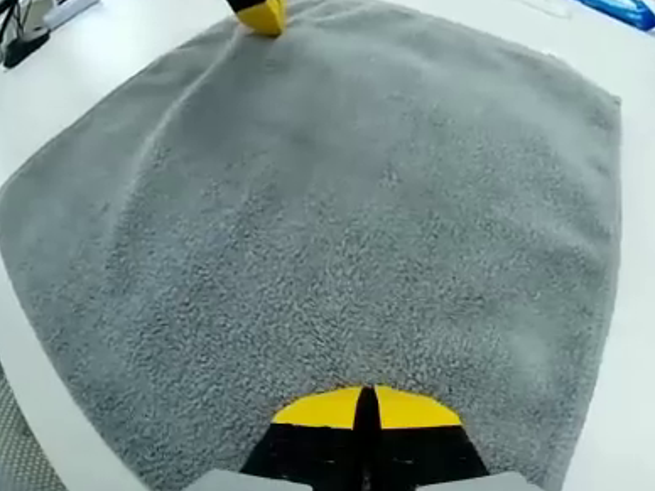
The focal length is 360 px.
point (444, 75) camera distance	0.208 m
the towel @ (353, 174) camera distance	0.168 m
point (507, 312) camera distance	0.130 m
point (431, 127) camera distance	0.182 m
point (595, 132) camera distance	0.179 m
